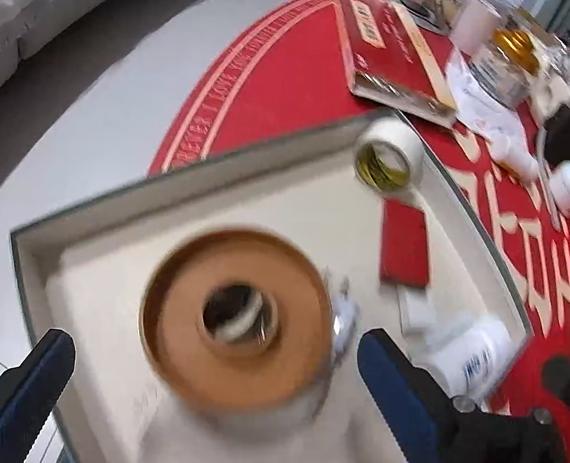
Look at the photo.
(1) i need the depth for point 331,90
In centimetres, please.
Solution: about 30.2cm
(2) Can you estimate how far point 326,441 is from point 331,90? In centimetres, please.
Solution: about 28.5cm
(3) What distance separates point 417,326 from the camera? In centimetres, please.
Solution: about 19.4cm
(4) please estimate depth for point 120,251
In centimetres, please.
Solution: about 18.1cm
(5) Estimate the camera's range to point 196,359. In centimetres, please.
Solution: about 13.0cm
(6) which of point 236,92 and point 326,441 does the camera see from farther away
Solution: point 236,92
